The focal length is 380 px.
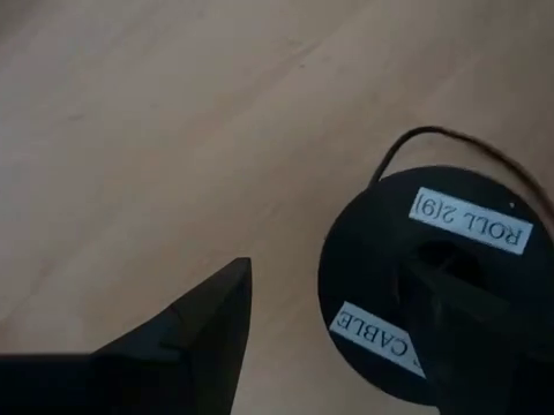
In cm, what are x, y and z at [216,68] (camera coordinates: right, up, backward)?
(-2.4, 5.6, -15.2)

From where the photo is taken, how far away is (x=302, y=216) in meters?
0.143

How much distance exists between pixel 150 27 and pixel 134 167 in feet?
0.195

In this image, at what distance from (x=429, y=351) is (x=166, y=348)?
0.059m

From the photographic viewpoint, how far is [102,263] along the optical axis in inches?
5.97

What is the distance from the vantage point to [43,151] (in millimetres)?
159

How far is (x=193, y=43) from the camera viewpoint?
15.4cm

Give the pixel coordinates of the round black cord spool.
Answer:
(364, 259)

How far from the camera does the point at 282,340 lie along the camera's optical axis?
0.459 ft

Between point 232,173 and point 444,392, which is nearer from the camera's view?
point 444,392

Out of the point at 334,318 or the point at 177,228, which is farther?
the point at 177,228

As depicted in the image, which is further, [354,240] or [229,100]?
[229,100]

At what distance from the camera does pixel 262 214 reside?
14.5cm

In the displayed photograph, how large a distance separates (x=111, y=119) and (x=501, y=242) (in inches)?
5.85

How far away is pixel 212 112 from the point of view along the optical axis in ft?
0.495

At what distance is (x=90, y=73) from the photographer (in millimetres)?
159

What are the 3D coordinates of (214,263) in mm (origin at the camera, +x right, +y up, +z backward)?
(-24, -22, -146)

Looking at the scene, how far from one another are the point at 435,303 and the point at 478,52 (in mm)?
108
